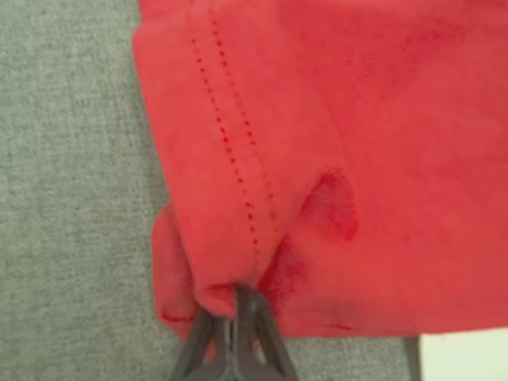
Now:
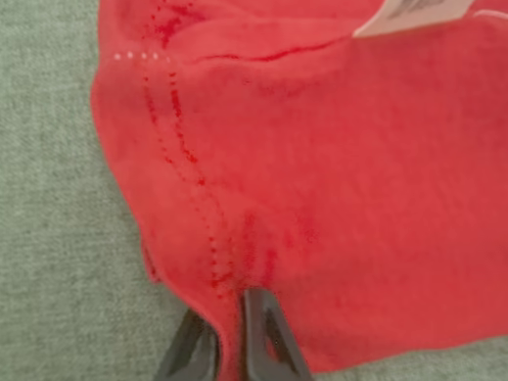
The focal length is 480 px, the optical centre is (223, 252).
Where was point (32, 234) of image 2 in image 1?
[31, 20]
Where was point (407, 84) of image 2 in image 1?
out of view
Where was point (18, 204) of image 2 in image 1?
out of view
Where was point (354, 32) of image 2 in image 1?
out of view
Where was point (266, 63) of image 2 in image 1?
out of view
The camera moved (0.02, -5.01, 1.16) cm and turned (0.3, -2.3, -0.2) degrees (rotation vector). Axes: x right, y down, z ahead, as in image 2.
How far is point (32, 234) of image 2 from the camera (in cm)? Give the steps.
Match in image 1: (31, 20)
Lens distortion: small
With the camera's turn undone = (31, 20) rotated by (-0.3, 2.3, 0.2) degrees = (54, 26)
Disparity in y = 26 - 234 = -208 px
Pixels from centre = 26 - 252 = -226 px
Depth = (focal length · move down - pixels from centre · move ahead) / disparity = (480 · (-5.01) - (-226) · 1.16) / (-208) = (-2404.8 - (-262.16)) / (-208) = -2142.64 / (-208) = 10.3 cm
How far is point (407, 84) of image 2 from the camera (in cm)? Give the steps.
Match in image 1: out of view, so can't triangulate
Estimated depth ≈ 11.0 cm
